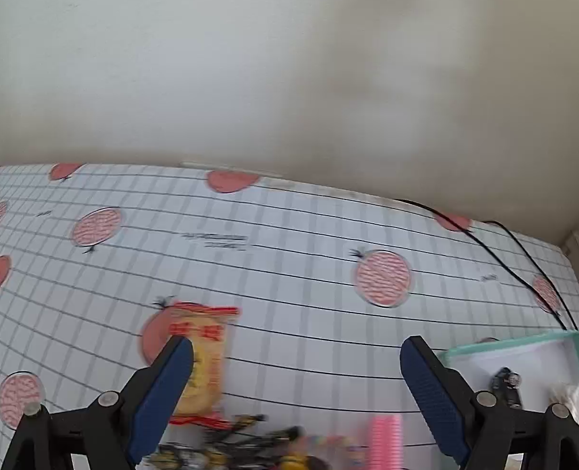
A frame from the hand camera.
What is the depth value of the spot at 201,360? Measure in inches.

Maybe 7.2 inches.

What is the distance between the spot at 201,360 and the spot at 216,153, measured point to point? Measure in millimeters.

~333 millimeters

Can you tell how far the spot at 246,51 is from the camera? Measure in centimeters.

Close to 31.6 centimeters.

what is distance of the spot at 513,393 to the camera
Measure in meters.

Maybe 0.165 meters.

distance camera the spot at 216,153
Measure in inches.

Looks like 17.1 inches.

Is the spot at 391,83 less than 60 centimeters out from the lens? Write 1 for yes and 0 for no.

1

